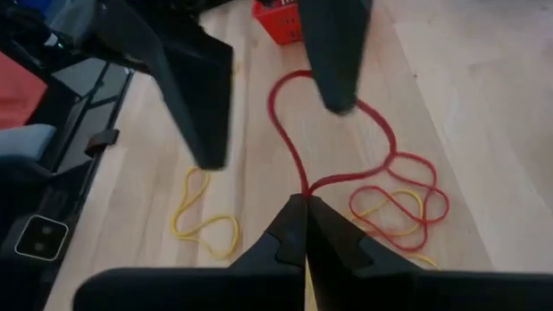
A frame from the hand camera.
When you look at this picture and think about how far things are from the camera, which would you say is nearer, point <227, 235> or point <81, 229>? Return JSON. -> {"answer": "point <227, 235>"}
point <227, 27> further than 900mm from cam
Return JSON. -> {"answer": false}
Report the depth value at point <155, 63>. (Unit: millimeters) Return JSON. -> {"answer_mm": 117}
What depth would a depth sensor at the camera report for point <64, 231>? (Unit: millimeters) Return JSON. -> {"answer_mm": 342}
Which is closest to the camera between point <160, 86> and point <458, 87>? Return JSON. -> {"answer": "point <160, 86>"}
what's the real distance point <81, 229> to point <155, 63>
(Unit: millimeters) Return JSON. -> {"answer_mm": 328}
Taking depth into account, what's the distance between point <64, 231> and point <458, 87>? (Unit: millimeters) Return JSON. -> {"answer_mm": 455}
